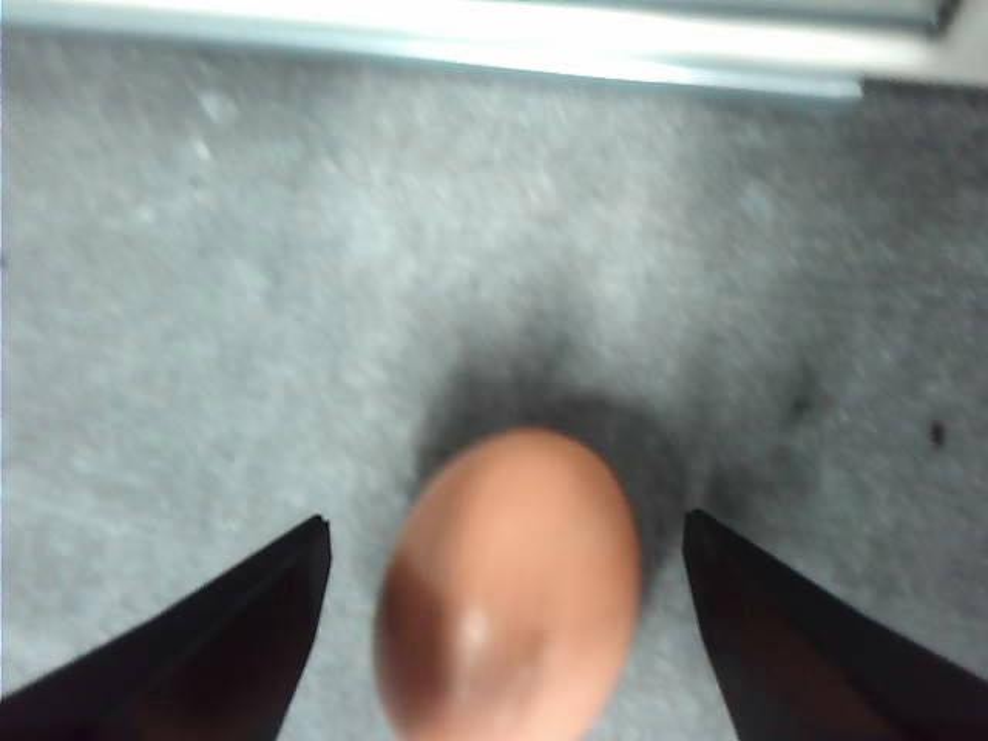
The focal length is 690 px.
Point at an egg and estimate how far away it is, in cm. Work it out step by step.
Position in the image: (513, 585)
Opposite edges: (383, 584), (639, 584)
Span in pixels = 639 - 383 = 256 px
Real span ≈ 4.3 cm
Distance = focal length · real span / span in pixels = 690 · 4.3 / 256 = 11.6 cm
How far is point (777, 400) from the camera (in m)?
0.134
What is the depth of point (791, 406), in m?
0.134
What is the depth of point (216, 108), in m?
0.168
